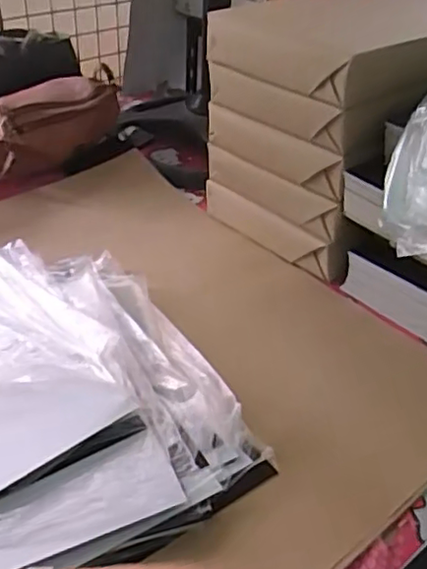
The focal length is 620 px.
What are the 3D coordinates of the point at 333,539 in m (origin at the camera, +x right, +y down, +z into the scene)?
(0.105, 0.224, 0.548)

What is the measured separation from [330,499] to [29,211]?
65.1 centimetres

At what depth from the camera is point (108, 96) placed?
1118 millimetres

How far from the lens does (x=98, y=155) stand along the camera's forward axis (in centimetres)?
116.2

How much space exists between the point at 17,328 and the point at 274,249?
1.268 feet

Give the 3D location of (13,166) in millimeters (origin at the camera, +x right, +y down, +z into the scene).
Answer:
(-341, -201, 1077)

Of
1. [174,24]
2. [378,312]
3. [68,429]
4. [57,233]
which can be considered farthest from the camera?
[174,24]

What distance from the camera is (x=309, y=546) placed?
21.33 inches

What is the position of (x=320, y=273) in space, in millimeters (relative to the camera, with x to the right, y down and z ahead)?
(152, -16, 883)

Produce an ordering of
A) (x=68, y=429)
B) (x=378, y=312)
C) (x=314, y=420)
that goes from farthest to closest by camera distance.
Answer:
1. (x=378, y=312)
2. (x=314, y=420)
3. (x=68, y=429)

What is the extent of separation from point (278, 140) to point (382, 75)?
166 mm

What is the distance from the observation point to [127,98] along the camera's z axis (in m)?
1.439

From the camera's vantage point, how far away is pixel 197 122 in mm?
1196

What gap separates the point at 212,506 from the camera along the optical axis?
0.572m

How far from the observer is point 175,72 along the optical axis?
4.863ft

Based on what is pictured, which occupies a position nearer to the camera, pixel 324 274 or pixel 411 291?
pixel 411 291

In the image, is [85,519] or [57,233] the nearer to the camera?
[85,519]

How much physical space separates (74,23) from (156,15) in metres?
0.200

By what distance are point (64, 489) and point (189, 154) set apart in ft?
2.474

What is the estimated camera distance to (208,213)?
1.011 metres

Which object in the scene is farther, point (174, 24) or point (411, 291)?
point (174, 24)

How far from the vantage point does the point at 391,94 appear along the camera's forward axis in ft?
2.537

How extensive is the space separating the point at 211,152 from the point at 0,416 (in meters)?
0.527
